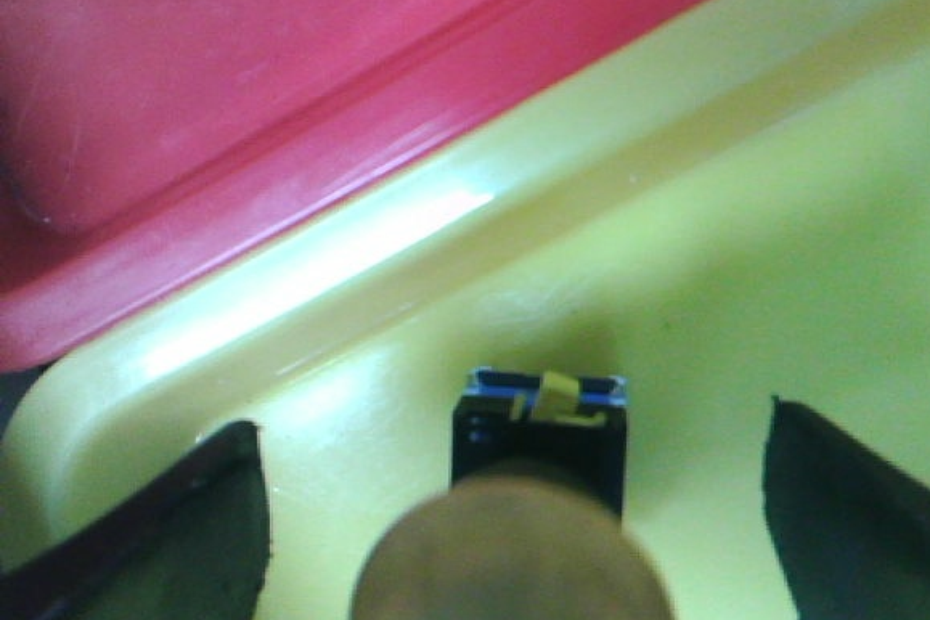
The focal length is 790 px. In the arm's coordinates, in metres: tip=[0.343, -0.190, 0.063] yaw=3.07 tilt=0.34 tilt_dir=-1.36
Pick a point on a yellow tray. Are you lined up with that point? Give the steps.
Yellow tray: at (773, 199)
Going straight down, the gripper lands at: (529, 474)
Error right in the picture ≈ 0.045 m
Error up in the picture ≈ 0.040 m
Picture right, in the arm's axes = (cos(yaw), sin(yaw)) = (cos(3.07), sin(3.07)) = (-0.997, 0.072)
Picture up, in the arm's axes = (-sin(yaw), cos(yaw)) = (-0.072, -0.997)
Move = error right × picture right + error up × picture up = 0.045 × (-0.997, 0.072) + 0.040 × (-0.072, -0.997) = (-0.048, -0.037) m
Target = tip + move = (0.343, -0.190) + (-0.048, -0.037) = (0.295, -0.227) m
Length of the move = √((-0.048)² + (-0.037)²) = 0.061 m
Lined up (within 0.02 m)? 0.061 ≥ 0.02, so no
